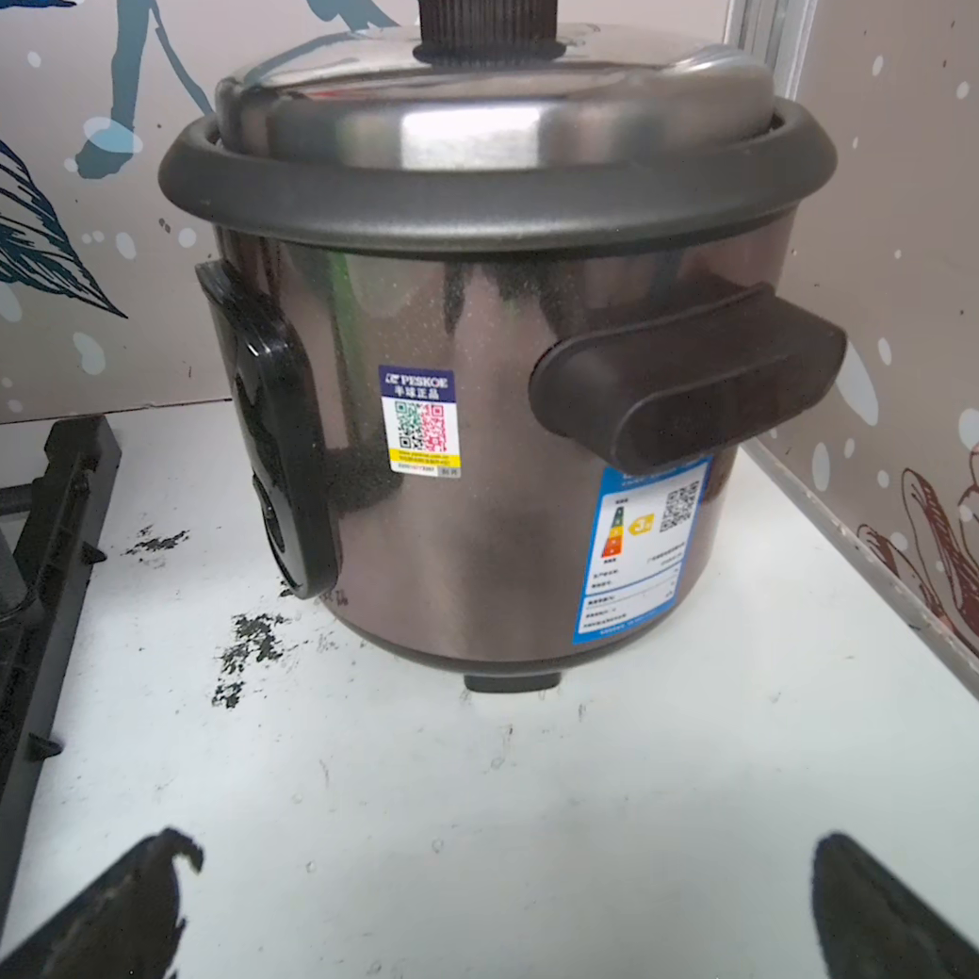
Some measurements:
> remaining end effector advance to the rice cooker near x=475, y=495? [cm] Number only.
9.9
